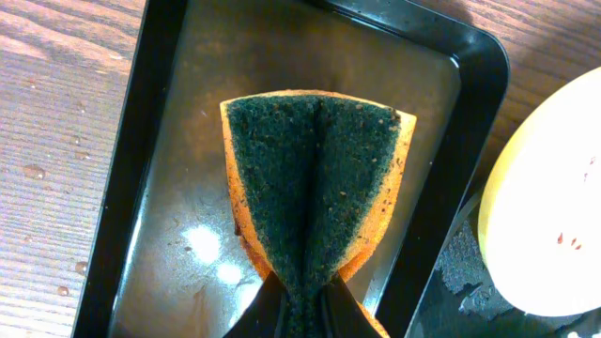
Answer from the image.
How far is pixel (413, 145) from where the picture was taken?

20.4 cm

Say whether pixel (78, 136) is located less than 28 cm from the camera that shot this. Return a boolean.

true

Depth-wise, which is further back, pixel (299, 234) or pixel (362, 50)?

pixel (362, 50)

